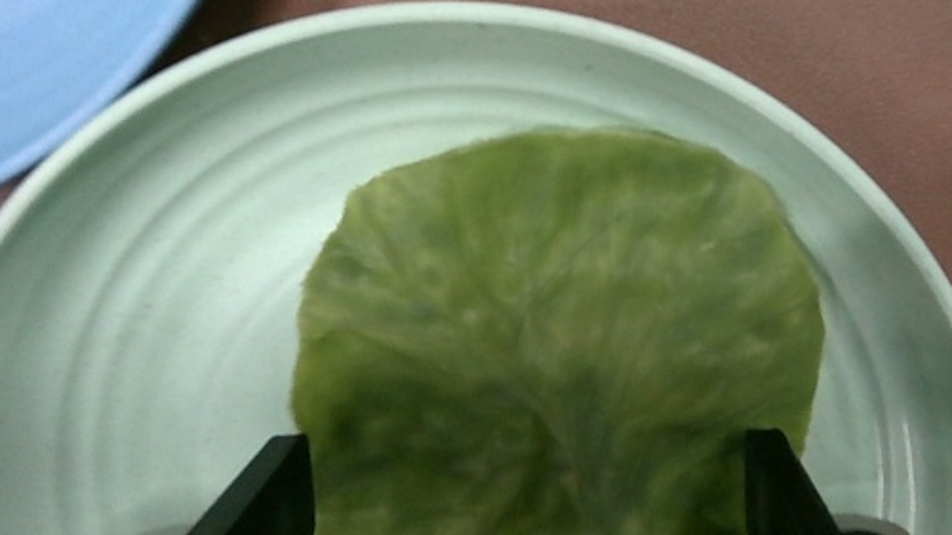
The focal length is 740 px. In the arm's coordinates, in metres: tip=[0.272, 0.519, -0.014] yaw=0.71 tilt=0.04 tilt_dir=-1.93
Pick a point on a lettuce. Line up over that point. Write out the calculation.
Lettuce: pixel (556, 379)
Spot straight below the gripper: (531, 440)
Offset right in the image ≈ 0.007 m
Offset up in the image ≈ 0.025 m
Image right, in the arm's axes = (cos(yaw), sin(yaw)) = (cos(0.71), sin(0.71)) = (0.758, 0.652)
Image up, in the arm's axes = (-sin(yaw), cos(yaw)) = (-0.652, 0.758)
Move = offset right * image right + offset up * image up = 0.007 * (0.758, 0.652) + 0.025 * (-0.652, 0.758) = (-0.011, 0.024) m
New position = tip + move = (0.272, 0.519) + (-0.011, 0.024) = (0.261, 0.543) m
Length of the move = sqrt((-0.011)^2 + 0.024^2) = 0.026 m
Lined up to begin with (within 0.02 m)? 0.026 >= 0.02, so no
